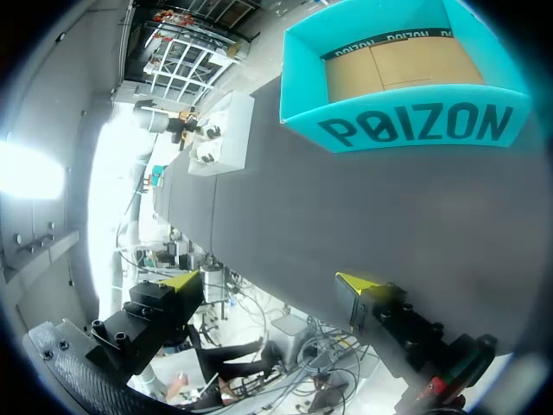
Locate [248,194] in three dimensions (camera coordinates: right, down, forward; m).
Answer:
(-0.072, -0.048, 0.587)

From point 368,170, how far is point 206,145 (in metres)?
0.663

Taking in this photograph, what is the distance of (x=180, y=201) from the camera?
132.7cm

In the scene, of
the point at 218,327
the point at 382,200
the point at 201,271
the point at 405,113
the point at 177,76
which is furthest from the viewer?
the point at 177,76

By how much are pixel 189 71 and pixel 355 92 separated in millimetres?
4751

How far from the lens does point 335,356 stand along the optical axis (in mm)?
850

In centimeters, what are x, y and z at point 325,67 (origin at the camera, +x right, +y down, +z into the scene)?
(14.3, -37.3, 35.4)

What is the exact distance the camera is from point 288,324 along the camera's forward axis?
1.080 meters

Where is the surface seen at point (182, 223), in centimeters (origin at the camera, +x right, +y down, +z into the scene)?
(-64.2, 10.0, 122.7)

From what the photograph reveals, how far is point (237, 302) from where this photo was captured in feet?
6.536

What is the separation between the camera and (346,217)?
33.3cm

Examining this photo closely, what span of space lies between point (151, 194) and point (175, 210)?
3.320 meters

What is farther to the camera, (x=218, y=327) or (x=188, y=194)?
(x=218, y=327)

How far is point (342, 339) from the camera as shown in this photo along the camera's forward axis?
85.3cm

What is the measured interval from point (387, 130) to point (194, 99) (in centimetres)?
552.2

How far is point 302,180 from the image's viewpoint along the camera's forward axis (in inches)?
16.59

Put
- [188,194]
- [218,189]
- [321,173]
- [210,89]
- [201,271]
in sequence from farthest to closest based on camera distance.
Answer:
[210,89]
[201,271]
[188,194]
[218,189]
[321,173]

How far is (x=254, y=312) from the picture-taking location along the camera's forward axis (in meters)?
1.753

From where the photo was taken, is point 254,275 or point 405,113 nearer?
point 405,113

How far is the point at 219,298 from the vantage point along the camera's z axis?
206.2cm

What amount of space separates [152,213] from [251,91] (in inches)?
144.18

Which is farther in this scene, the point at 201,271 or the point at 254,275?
the point at 201,271

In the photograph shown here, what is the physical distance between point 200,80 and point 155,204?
3.121 m
